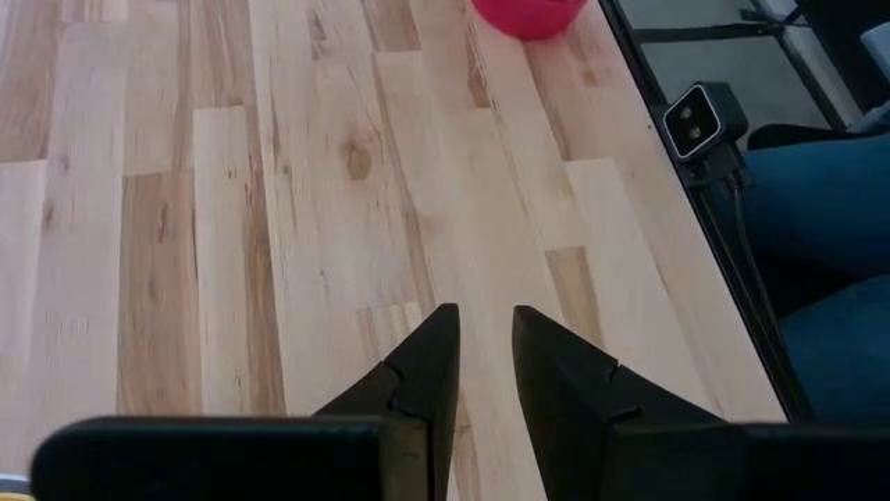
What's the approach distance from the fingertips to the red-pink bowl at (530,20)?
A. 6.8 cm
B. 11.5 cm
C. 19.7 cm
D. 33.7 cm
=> D
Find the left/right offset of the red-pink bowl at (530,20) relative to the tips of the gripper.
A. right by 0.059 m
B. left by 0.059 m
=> A
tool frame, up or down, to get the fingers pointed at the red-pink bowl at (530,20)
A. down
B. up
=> B
